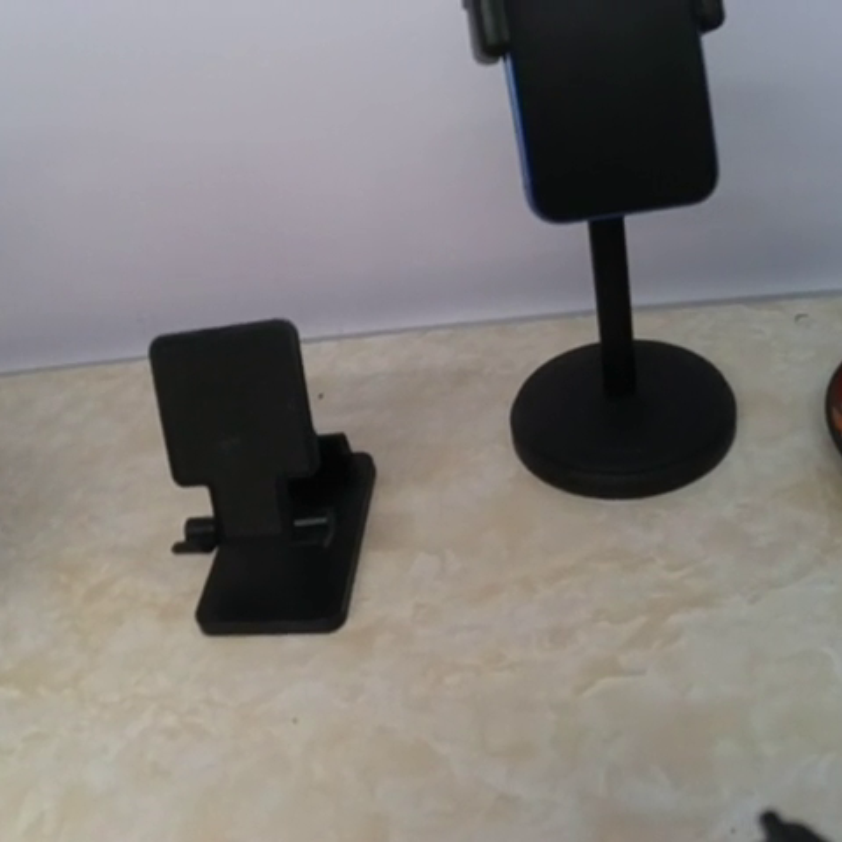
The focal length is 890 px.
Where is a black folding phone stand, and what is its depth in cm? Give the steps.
Position in the image: (260, 437)
Endpoints: (251, 323), (289, 631)
Size in the image = √((289 − 251)² + (631 − 323)²) = 310 px
Actual size ≈ 13.4 cm
Depth = focal length × actual size ÷ size in the image = 890 × 13.4 ÷ 310 = 38.5 cm
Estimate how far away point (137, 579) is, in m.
0.44
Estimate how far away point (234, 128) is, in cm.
53.4
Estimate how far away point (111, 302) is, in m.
0.64
